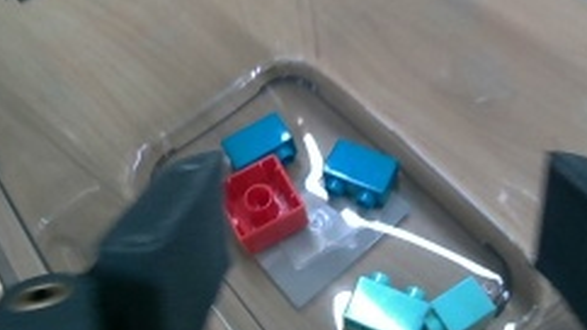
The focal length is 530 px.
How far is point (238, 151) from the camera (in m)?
0.26
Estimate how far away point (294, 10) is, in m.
0.28
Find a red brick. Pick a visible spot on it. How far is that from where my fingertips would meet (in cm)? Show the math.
Where the fingertips would meet: pixel (381, 195), depth: about 11.2 cm
Red brick: pixel (265, 202), depth: about 24.3 cm
Ahead = object depth - fingertip depth = 24.3 - 11.2 = 13.1 cm
Right of the fingertips: about -4.3 cm
Down from the fingertips: about 1.3 cm
Straight-line distance = sqrt(ahead^2 + right^2 + down^2) = sqrt(13.1^2 + (-4.3)^2 + 1.3^2) = 13.8 cm
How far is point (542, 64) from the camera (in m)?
0.17
